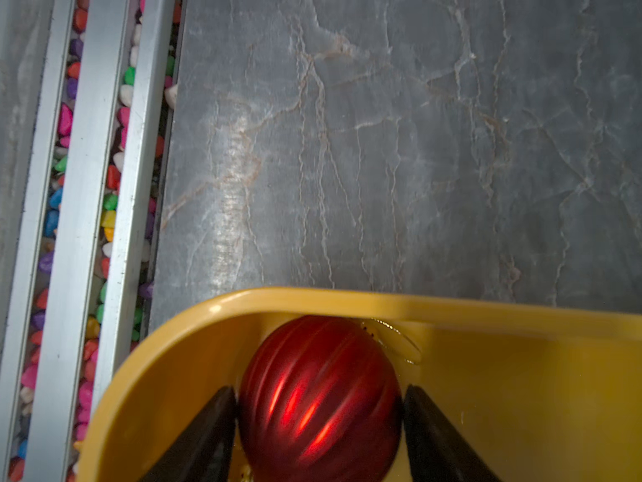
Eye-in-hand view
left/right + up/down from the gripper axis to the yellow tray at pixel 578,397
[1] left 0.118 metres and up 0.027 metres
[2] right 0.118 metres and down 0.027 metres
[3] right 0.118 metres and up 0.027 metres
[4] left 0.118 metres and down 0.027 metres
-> [2] right 0.118 metres and down 0.027 metres
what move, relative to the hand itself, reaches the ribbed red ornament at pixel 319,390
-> right 0.000 metres, up 0.017 metres and back 0.008 metres
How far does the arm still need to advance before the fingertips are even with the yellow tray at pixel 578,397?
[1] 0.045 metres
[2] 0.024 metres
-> [2] 0.024 metres
